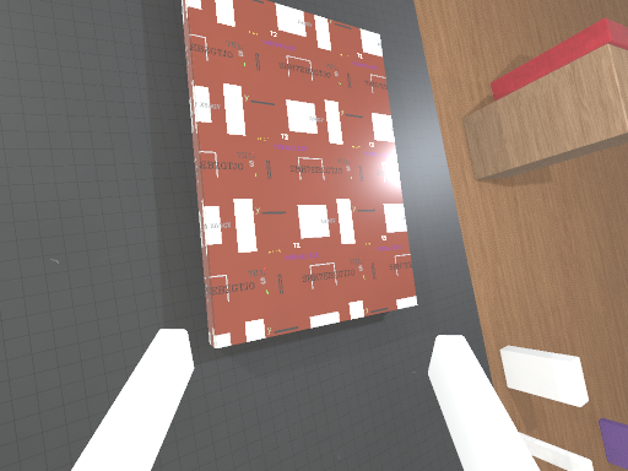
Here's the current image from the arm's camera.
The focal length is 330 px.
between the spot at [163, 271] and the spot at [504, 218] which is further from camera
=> the spot at [504, 218]
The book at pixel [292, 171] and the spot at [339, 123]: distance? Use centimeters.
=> 6.2 cm
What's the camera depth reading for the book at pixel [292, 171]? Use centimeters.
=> 23.9 cm
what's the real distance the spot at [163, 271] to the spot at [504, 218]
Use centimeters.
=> 193.2 cm
